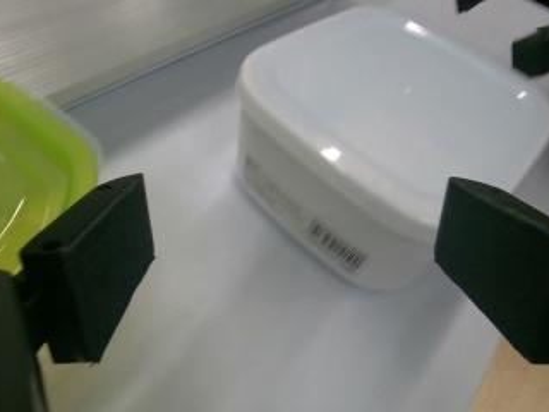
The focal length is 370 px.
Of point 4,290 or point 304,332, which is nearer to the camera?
point 4,290

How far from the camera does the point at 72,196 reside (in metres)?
0.088

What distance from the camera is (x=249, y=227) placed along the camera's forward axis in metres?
0.182

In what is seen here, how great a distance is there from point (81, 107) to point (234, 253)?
0.410ft

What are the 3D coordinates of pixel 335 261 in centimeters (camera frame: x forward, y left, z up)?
(17.2, -2.8, -2.6)

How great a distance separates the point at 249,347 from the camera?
149 millimetres

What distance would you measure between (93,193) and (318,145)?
0.264 feet

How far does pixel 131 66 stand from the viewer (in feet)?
0.718

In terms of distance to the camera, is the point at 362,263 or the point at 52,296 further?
the point at 362,263

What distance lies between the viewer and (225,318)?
0.506ft

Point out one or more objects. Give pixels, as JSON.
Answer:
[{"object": "container", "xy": [395, 129]}]

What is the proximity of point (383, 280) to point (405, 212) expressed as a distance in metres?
0.048

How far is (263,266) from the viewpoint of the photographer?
0.171 meters

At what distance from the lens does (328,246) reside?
169mm

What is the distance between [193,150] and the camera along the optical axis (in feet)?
0.673

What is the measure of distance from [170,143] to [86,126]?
0.046 m

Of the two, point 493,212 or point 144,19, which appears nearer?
point 493,212

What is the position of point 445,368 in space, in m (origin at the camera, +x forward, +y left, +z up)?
(0.159, -0.073, -0.069)
